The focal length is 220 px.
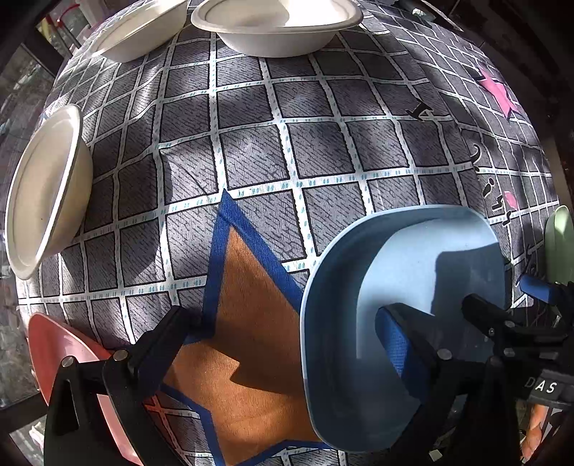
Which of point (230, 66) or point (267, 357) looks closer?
point (267, 357)

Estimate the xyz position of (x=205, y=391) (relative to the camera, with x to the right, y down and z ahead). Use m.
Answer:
(-0.048, 0.092, 0.110)

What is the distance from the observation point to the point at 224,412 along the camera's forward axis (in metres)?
0.11

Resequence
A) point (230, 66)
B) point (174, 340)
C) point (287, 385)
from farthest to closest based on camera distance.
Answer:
point (230, 66) > point (287, 385) > point (174, 340)

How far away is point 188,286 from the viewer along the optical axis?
117 mm

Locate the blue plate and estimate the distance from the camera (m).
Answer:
(362,322), 0.114 m

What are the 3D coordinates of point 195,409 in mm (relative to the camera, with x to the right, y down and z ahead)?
(-58, 109, 108)

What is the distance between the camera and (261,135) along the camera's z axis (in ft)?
0.41

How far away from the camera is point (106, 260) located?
0.12m

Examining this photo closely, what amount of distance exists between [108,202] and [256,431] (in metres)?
0.19

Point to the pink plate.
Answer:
(53,351)

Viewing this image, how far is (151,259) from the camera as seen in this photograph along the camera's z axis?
11.8 cm

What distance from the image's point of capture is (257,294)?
117mm

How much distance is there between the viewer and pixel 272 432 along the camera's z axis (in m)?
0.11

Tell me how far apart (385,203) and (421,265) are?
0.04m

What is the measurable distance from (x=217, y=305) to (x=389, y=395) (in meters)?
0.12

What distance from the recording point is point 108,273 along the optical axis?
117 mm

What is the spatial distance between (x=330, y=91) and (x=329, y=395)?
8.01 inches
